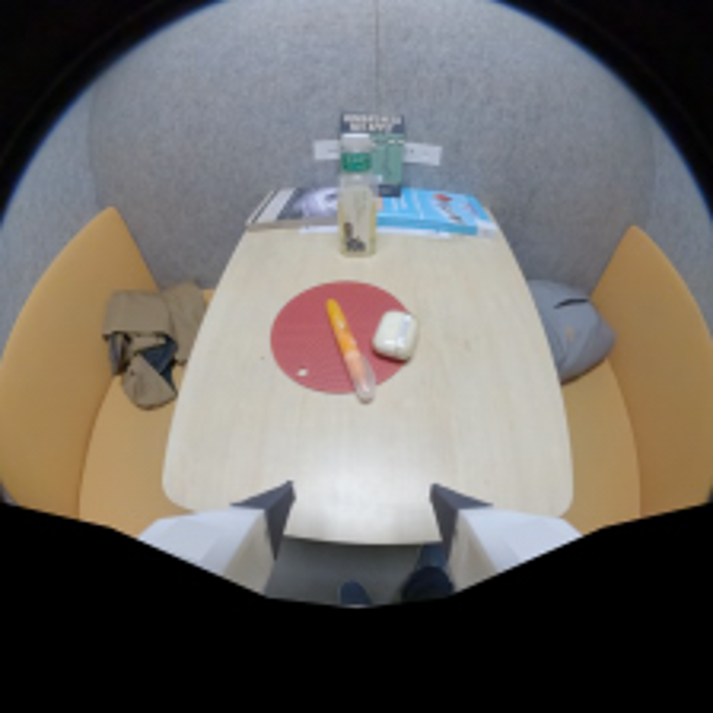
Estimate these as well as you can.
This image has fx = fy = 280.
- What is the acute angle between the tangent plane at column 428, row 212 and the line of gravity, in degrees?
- 88 deg.
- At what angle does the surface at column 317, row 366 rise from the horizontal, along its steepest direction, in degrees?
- 2 deg.
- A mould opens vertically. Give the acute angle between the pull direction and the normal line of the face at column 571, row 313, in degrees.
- 7 deg.
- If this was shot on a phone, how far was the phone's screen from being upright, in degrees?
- 53 deg.
